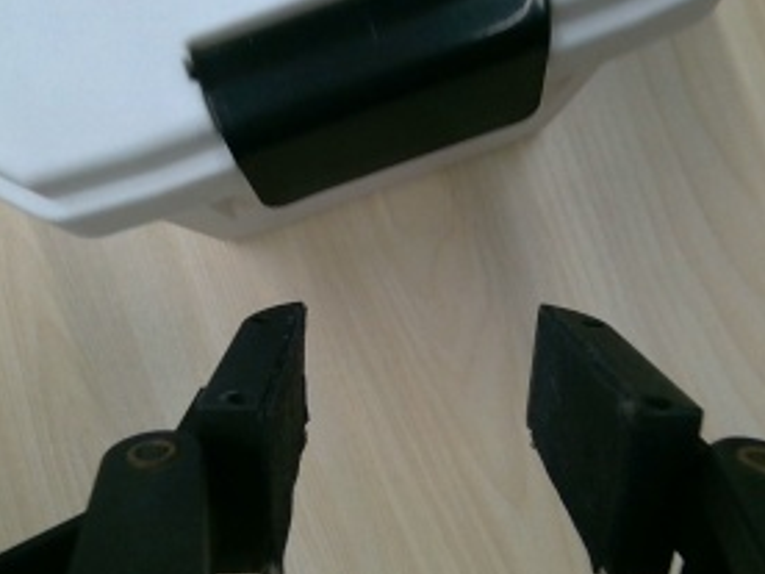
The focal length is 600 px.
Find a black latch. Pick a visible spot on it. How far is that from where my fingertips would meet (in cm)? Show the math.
Where the fingertips would meet: at (406, 351), depth ≈ 11.2 cm
Black latch: at (383, 79), depth ≈ 11.5 cm
Ahead = object depth - fingertip depth = 11.5 - 11.2 = 0.3 cm
Right of the fingertips ≈ -0.4 cm
Down from the fingertips ≈ -5.2 cm
Total distance = √(ahead² + right² + down²) = √(0.3² + (-0.4)² + (-5.2)²) = 5.2 cm
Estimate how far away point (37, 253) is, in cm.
26.5
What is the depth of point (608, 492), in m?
0.076
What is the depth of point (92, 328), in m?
0.264
